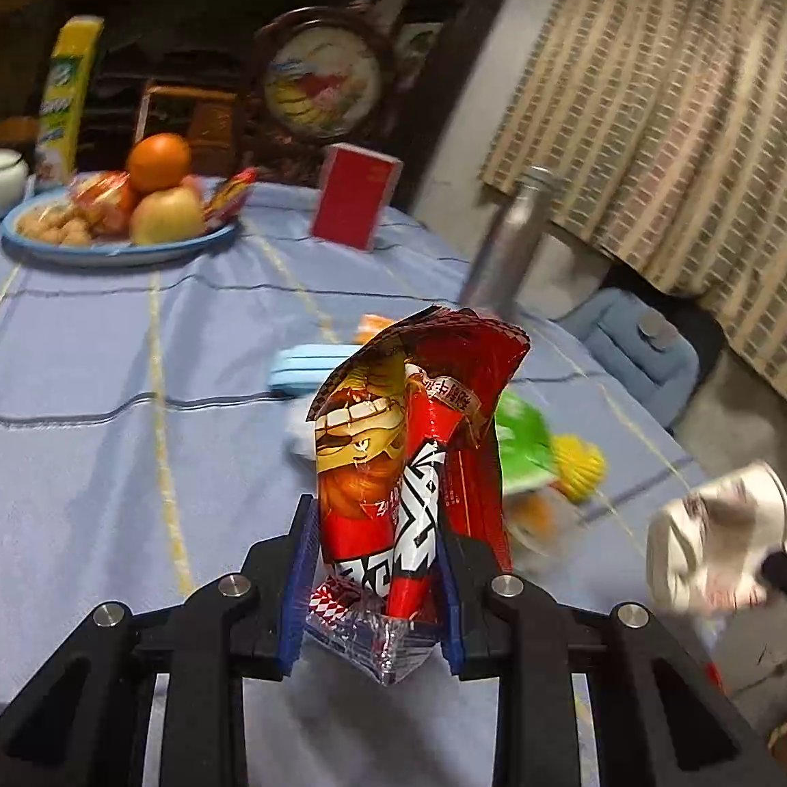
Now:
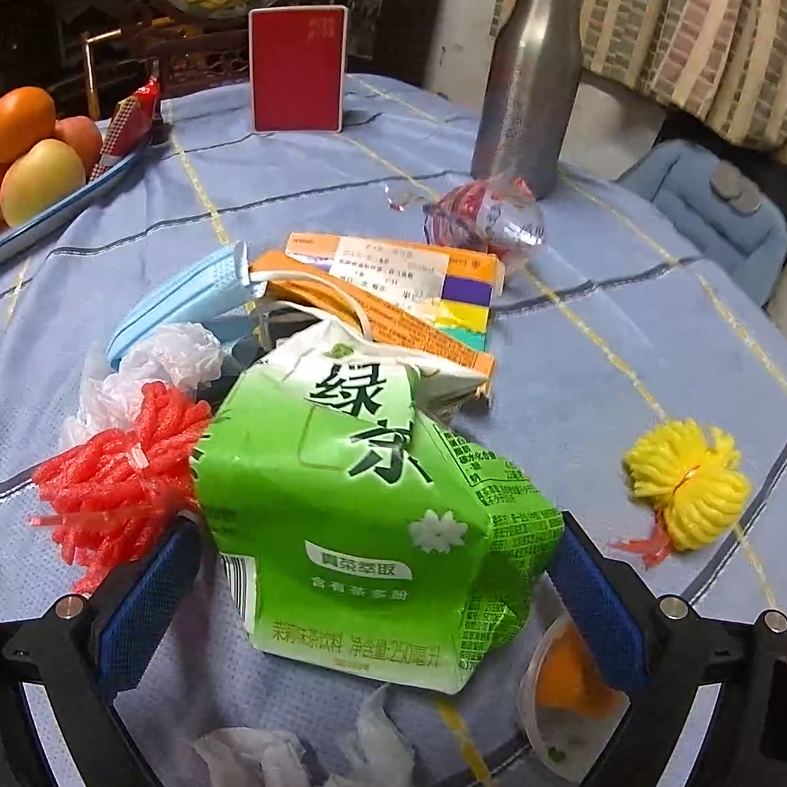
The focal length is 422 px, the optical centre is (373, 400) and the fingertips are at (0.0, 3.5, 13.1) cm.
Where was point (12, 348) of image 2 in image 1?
[176, 330]
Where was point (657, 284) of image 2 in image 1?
[569, 387]
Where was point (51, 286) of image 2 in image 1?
[196, 300]
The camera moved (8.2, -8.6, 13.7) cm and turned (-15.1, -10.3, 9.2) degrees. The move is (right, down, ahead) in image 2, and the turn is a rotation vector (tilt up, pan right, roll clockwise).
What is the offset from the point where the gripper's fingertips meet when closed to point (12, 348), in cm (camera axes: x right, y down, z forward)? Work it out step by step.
Match in image 1: (176, 330)
Lens distortion: too large to triangulate
Depth ≈ 16.1 cm
Right of the camera ≈ -19.1 cm
Down from the camera ≈ -2.8 cm
Offset = (right, down, depth) - fingertips = (-19.1, -2.8, 16.1) - (0.0, 3.5, 13.1) = (-19.1, -6.3, 3.0) cm
Between the fingers? no
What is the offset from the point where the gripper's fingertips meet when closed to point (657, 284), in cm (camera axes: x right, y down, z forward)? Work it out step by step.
Match in image 1: (569, 387)
Lens distortion: too large to triangulate
Depth ≈ 24.9 cm
Right of the camera ≈ 20.8 cm
Down from the camera ≈ -8.5 cm
Offset = (right, down, depth) - fingertips = (20.8, -8.5, 24.9) - (0.0, 3.5, 13.1) = (20.8, -12.0, 11.8) cm
Between the fingers? no
